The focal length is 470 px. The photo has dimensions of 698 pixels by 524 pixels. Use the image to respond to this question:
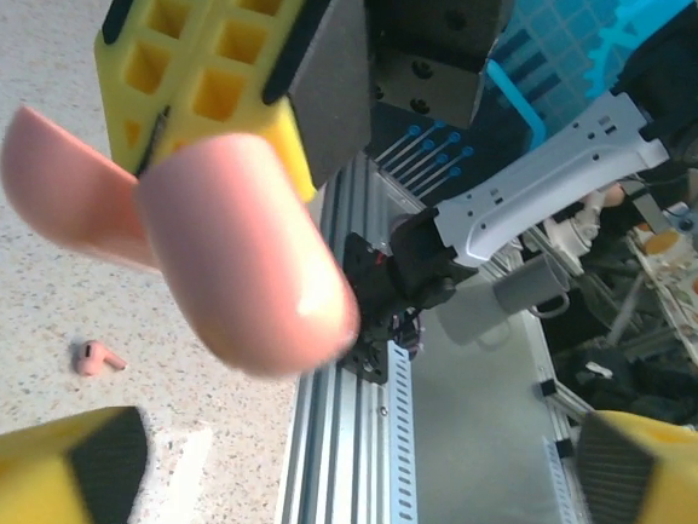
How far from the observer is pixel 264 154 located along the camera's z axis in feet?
0.20

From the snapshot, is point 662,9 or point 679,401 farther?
point 679,401

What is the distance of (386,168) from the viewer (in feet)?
2.62

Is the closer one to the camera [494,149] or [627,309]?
[494,149]

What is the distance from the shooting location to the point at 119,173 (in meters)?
0.06

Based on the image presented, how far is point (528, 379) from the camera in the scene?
0.82 meters

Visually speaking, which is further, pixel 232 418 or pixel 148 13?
pixel 232 418

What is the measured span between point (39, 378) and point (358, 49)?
0.949ft

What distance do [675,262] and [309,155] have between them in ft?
12.74

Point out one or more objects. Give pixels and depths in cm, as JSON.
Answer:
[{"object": "case", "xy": [244, 255], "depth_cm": 5.4}]

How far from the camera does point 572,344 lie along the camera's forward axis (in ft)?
9.85

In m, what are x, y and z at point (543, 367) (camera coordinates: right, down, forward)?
(0.379, 0.204, 0.910)

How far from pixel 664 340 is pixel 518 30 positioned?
10.358 ft

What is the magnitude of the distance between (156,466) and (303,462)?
128 mm

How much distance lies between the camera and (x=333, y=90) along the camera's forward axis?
10.5 centimetres

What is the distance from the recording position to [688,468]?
66 mm

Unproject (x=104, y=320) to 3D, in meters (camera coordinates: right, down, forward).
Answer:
(-0.174, 0.041, 0.334)

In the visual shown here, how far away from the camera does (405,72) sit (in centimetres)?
13.8
